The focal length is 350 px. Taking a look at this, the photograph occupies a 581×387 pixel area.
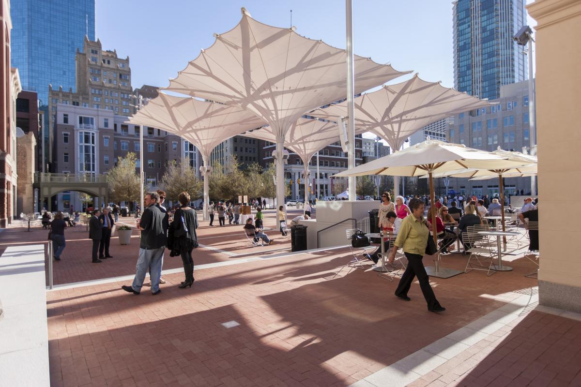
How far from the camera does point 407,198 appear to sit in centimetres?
6059

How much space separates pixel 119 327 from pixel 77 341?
0.60 metres

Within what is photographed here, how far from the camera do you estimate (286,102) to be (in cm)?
2195

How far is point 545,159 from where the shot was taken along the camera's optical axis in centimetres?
553

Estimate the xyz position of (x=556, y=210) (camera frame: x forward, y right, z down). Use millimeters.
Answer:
(5422, 4100, 265)

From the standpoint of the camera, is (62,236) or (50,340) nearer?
(50,340)

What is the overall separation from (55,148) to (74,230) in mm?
58526

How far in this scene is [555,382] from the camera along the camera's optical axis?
3496 millimetres

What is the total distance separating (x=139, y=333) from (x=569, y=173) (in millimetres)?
6729

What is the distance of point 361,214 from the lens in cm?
1273

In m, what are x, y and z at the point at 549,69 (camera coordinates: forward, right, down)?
(5.48, 4.04, -1.94)

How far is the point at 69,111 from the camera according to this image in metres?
67.1

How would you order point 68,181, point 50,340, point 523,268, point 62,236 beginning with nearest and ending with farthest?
point 50,340
point 523,268
point 62,236
point 68,181

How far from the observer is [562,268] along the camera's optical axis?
211 inches

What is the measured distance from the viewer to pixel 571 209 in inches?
207

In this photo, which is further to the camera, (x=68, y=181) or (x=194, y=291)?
(x=68, y=181)

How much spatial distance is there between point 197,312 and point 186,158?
149 feet

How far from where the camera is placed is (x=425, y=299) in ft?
19.6

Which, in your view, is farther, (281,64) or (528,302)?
(281,64)

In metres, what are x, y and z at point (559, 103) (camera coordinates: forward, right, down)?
(5.38, 4.12, -1.38)

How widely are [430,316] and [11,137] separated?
40.0 meters

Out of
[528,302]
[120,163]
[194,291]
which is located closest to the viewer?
[528,302]

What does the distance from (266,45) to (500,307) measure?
49.2ft
